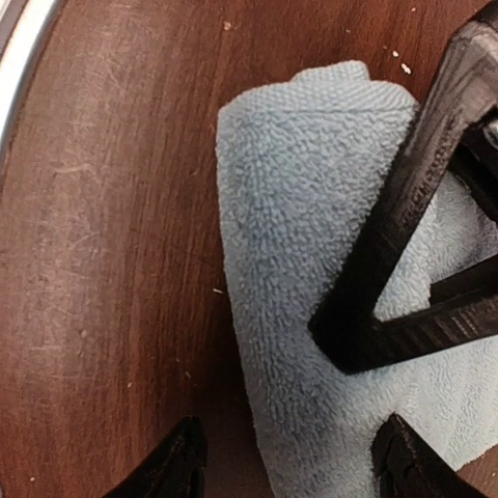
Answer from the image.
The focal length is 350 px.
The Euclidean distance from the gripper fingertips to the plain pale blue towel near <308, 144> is 0.079 meters.
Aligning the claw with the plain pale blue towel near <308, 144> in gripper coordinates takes 0.003 meters to the right and 0.077 meters up.
